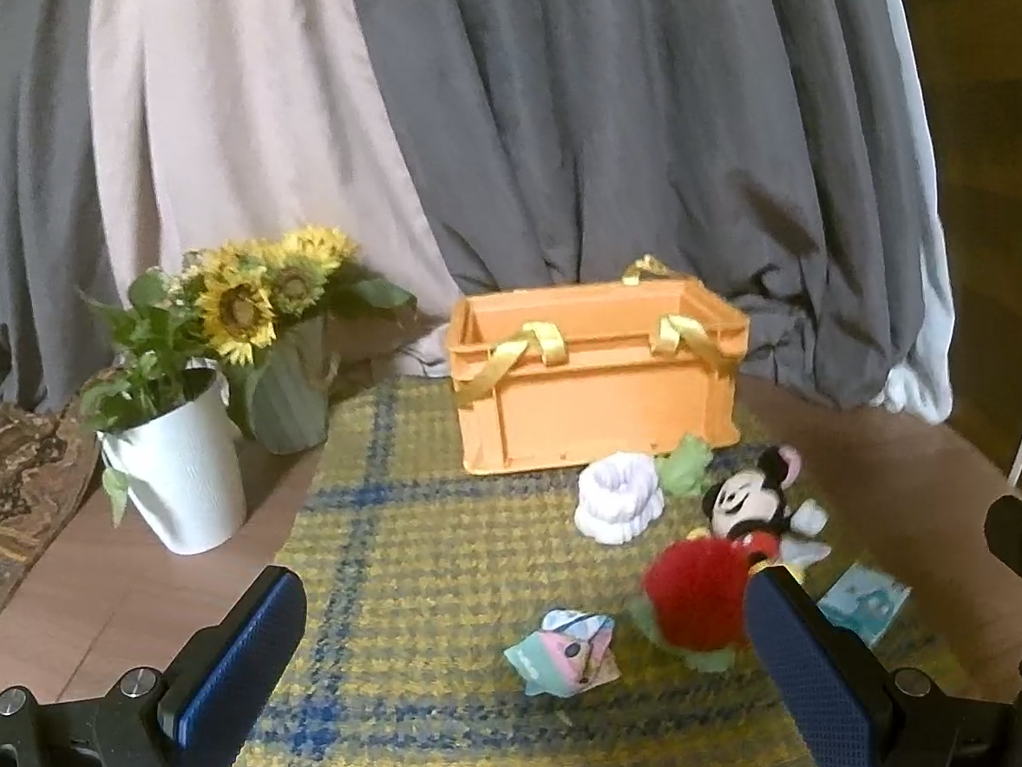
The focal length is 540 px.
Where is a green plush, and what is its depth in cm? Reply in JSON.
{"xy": [684, 462], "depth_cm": 47.2}
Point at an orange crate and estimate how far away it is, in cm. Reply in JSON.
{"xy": [597, 384], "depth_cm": 49.3}
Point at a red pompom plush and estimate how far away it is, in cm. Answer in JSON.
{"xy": [697, 606], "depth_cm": 29.2}
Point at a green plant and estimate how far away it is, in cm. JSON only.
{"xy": [180, 454], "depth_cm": 40.2}
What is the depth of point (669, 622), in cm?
30.0
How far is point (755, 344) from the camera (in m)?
0.67
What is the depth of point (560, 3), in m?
0.52
